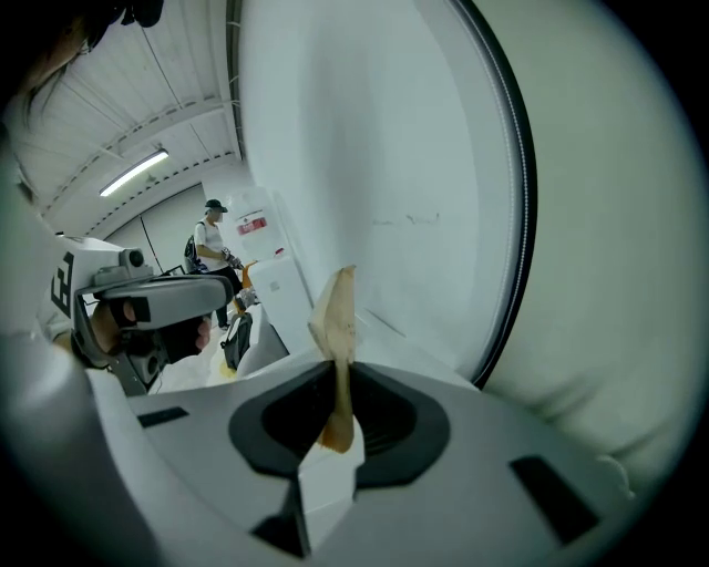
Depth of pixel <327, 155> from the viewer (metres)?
Approx. 0.261m
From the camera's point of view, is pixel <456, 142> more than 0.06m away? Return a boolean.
True
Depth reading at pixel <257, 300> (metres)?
Approx. 1.459m
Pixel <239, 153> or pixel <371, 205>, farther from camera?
Pixel <239, 153>
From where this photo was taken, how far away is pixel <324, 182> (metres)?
Approx. 0.316m
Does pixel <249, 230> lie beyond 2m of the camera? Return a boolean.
False
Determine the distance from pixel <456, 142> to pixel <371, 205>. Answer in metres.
Approx. 0.137m
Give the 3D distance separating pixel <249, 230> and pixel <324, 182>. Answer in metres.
Approx. 0.749m
